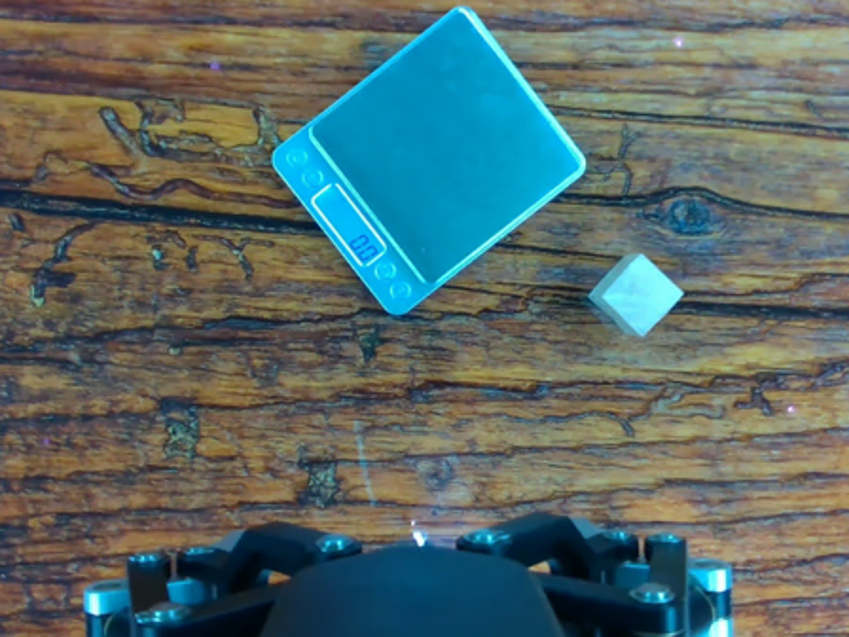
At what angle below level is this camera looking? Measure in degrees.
88°
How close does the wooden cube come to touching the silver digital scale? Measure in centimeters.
4.5 centimeters
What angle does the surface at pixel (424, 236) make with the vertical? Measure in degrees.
89°
